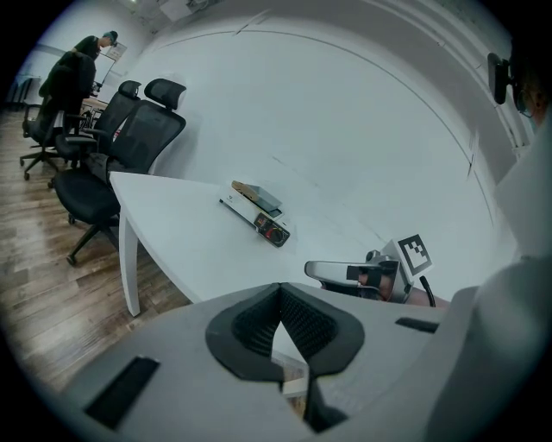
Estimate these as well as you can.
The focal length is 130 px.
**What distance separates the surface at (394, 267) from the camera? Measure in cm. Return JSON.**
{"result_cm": 12.6}

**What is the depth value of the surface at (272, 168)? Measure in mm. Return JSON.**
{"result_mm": 716}

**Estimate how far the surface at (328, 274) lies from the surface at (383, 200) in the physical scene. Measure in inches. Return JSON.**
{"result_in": 28.4}

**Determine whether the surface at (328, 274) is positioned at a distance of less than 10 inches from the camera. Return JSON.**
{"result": true}

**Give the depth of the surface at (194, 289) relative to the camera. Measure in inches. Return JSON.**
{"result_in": 6.7}

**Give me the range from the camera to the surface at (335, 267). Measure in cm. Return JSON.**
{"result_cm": 15.3}

